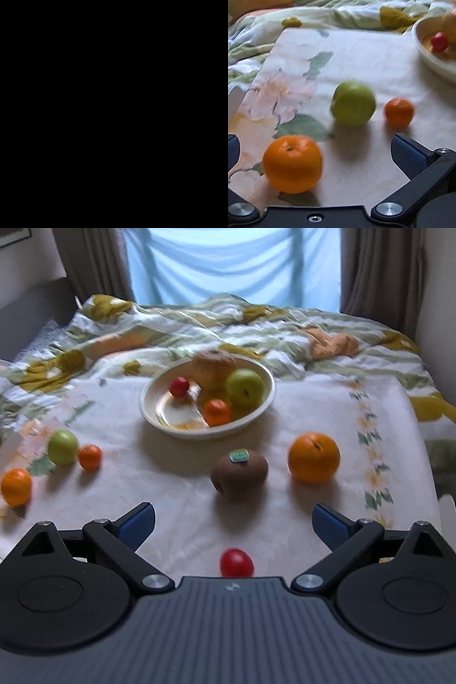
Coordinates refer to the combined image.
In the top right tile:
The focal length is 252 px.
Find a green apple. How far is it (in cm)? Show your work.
Location: (353, 103)
Endpoints: (346, 127), (360, 83)
Size in the image = √((360 − 346)² + (127 − 83)²) = 46 px
Actual size ≈ 4.9 cm
Depth = focal length × actual size / size in the image = 252 × 4.9 / 46 = 26.8 cm
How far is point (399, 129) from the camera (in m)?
0.270
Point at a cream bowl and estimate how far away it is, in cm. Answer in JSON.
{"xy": [426, 60], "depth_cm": 33.4}
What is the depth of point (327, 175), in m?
0.235
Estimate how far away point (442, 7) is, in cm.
78.9
